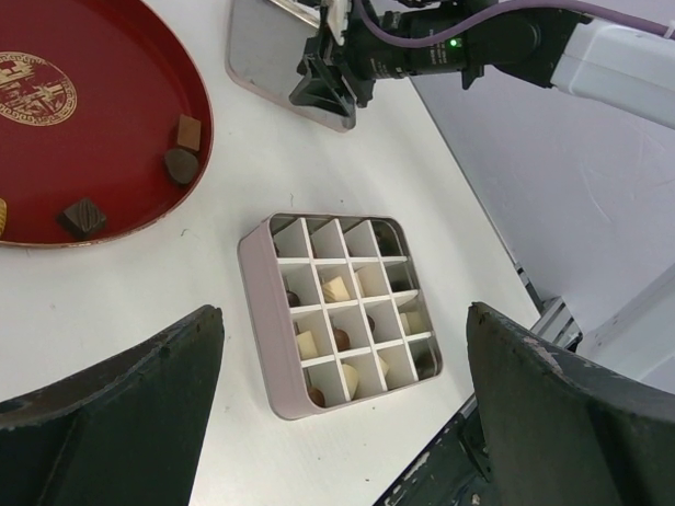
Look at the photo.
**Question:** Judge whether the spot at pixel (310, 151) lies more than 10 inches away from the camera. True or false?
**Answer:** true

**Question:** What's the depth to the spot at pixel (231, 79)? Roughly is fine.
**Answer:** From the viewpoint of this photo, the spot at pixel (231, 79) is 21 inches away.

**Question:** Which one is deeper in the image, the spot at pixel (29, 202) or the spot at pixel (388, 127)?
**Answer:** Between the spot at pixel (388, 127) and the spot at pixel (29, 202), the object deeper in the scene is the spot at pixel (388, 127).

